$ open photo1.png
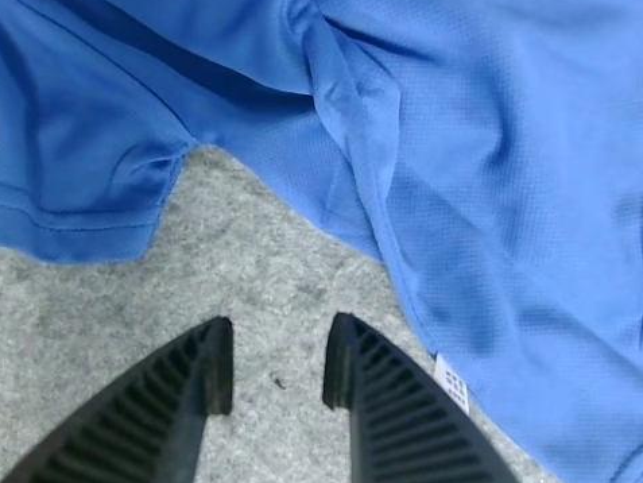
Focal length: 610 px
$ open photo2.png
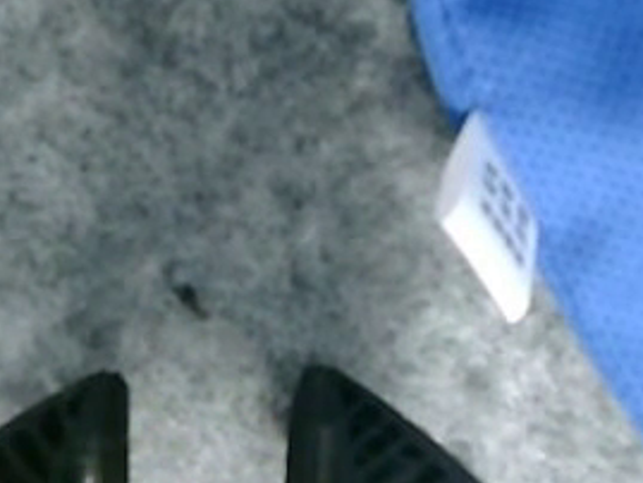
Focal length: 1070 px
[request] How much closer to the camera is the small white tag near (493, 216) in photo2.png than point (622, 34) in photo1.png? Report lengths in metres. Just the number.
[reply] 0.101
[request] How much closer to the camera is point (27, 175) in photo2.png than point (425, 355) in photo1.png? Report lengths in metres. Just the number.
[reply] 0.099
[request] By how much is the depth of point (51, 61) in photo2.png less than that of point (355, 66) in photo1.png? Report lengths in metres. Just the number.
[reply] 0.096
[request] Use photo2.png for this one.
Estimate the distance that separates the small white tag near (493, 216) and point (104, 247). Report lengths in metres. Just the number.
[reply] 0.043
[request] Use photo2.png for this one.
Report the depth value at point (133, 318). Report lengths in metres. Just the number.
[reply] 0.120
